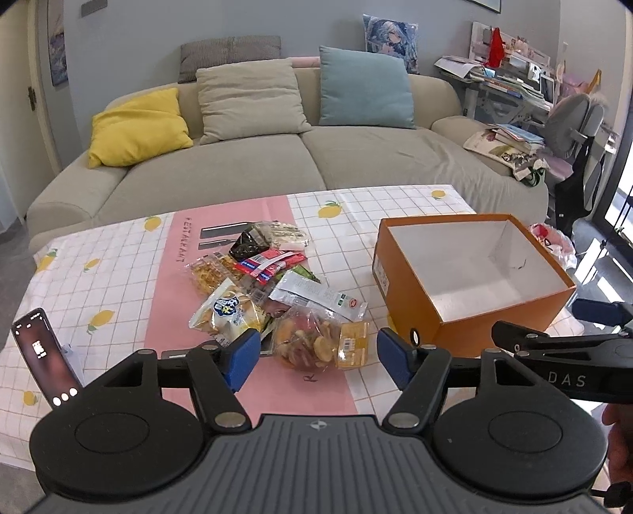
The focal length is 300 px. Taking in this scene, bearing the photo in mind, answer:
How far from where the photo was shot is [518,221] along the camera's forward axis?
1.524 feet

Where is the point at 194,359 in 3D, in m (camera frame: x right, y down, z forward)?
(-0.041, 0.032, 0.087)

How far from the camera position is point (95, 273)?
49.7 centimetres

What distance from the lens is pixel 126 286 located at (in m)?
0.476

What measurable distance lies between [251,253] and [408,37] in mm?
1451

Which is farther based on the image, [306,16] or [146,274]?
[306,16]

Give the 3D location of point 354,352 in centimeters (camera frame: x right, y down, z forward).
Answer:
(4.5, 10.9, 35.1)

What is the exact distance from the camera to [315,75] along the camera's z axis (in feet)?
3.772

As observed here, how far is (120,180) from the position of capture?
866 mm

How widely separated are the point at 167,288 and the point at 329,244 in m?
0.317

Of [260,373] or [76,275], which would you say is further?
[76,275]

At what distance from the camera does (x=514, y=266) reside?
484mm

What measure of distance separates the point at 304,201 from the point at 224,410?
661 mm

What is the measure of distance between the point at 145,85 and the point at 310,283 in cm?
143.3

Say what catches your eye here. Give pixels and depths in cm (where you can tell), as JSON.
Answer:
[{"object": "yellow biscuit bag", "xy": [229, 312], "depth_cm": 36.4}, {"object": "empty orange box", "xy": [465, 333], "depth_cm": 31.7}, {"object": "beige sofa", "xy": [277, 158], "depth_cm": 88.2}, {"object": "phone", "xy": [47, 359]}]

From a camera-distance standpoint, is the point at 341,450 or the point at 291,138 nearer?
the point at 341,450

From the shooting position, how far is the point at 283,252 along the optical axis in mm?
511

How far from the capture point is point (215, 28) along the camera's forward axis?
1019 mm
